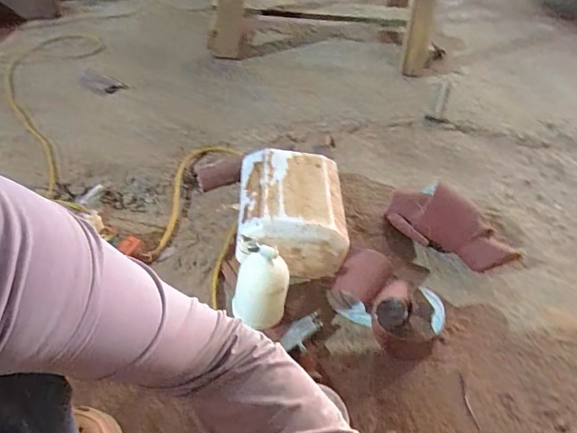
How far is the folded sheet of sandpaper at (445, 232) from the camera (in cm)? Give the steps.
Edge pixels: (395, 191), (508, 262)
Physical size ≈ 26.2 cm
Apparent size = √((508 − 395)² + (262 − 191)²) = 133 px
Focal length ≈ 430 px
Depth = focal length × physical size / apparent size = 430 × 26.2 / 133 = 84.7 cm
